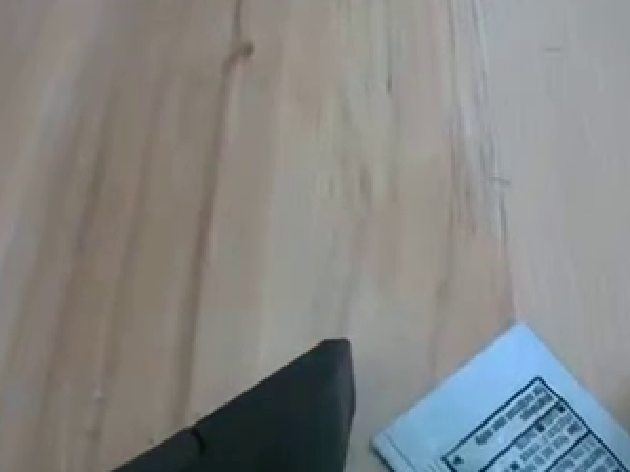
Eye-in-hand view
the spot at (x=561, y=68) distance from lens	0.14 meters
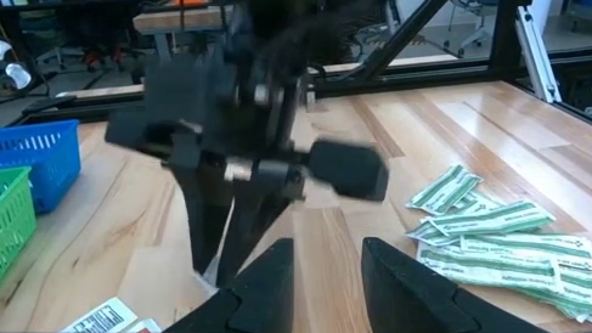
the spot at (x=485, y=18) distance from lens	3.57 meters
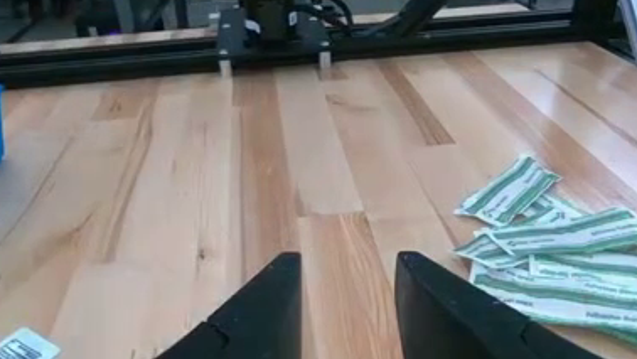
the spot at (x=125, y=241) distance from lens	0.33 meters
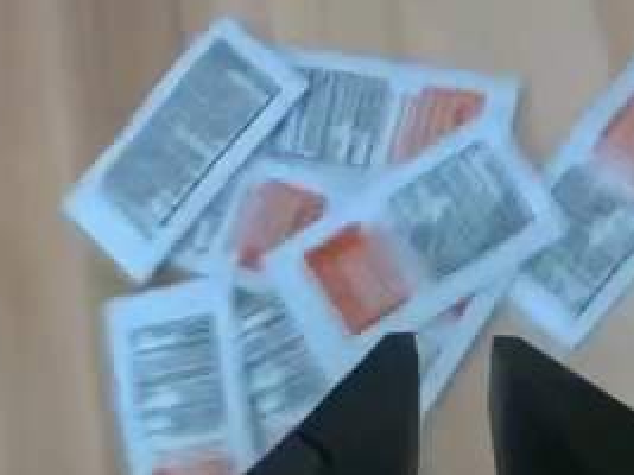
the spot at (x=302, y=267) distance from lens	0.18 meters
